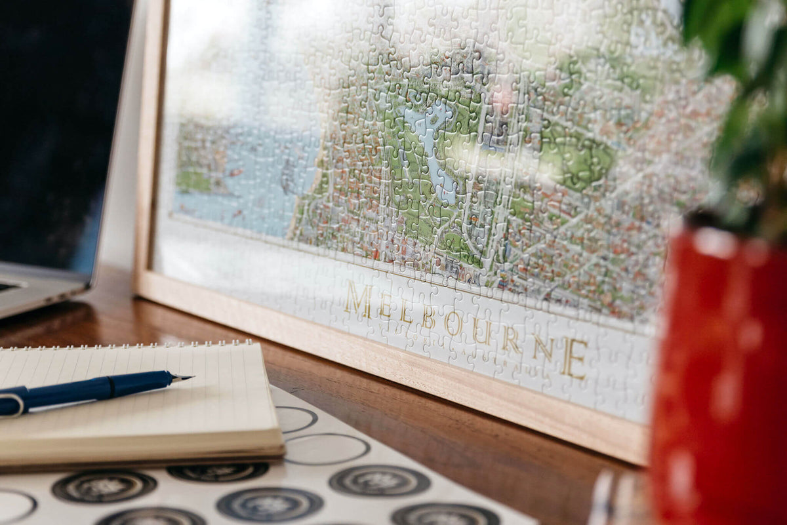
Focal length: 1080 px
Q: Where along the depth axis is the circular sticker @ (379,481), counting from the camera? (Unit: cm) Answer in JSON.
A: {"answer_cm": 54.9}
Q: Given the blue pen barrel @ (68,393) and the surface at (234,82), return the one farther from the camera. Answer in JSON.
A: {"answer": "surface at (234,82)"}
Q: Let me know the depth of the surface at (242,255). (Unit: cm) Answer in JSON.
A: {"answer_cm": 83.8}
Q: What distance separates the surface at (585,279) from the camera? (Unit: cm) Answer in JSON.
A: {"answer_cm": 61.4}
